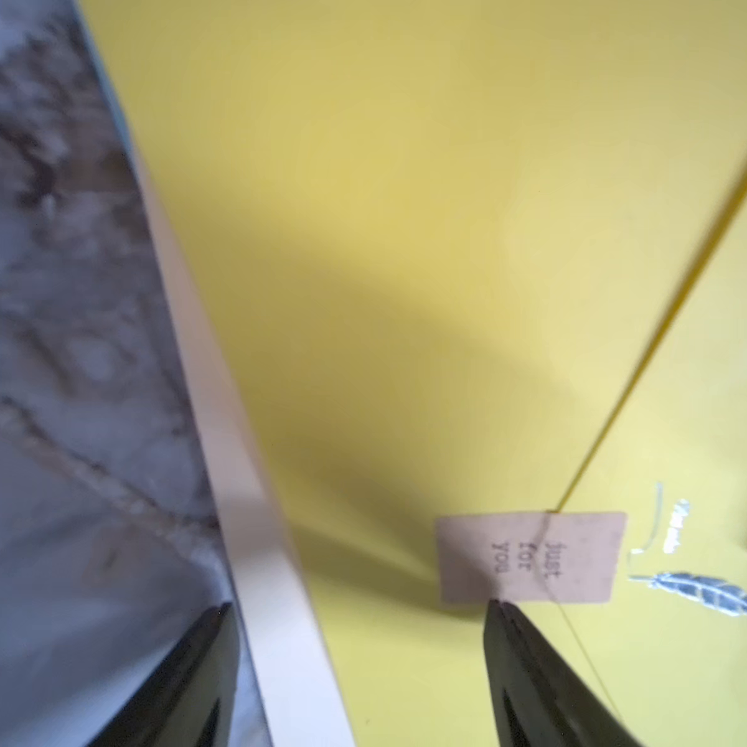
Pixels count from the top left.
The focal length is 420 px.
If the silver feather tows the brown tag located at (534, 556) behind it, which way is the pair heading in the image, right or left? Right.
If the gripper were lined up over the brown tag located at (534, 556) but meant to reach the silver feather, which way should it shift in the image, left or right? Right.
